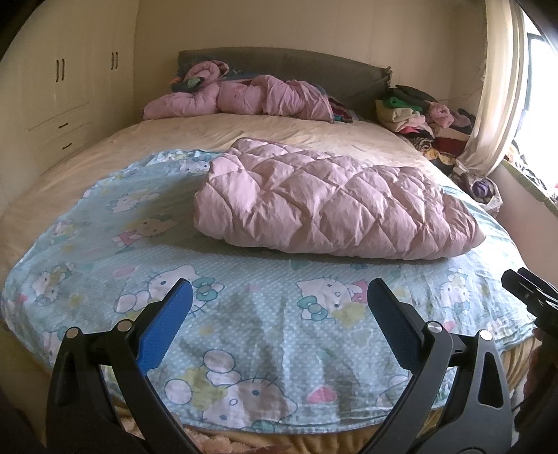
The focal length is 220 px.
What's the distance from my viewpoint to the spot at 459,173? Tell me briefly.
It's 1.31 m away.
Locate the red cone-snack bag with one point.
I don't see any red cone-snack bag in this image.
Calculate the distance from the grey headboard at 296,63 to the spot at 231,202. Tell me briefly.
About 2.04 m.
Locate a crumpled pink quilted coat with one point.
241,94
Please report the distance between the lens and the pink quilted padded garment at 331,206. Tell me briefly.
It's about 0.29 m away.
Given 0.7 m, is the spot at 408,72 nearer the camera than that?
No.
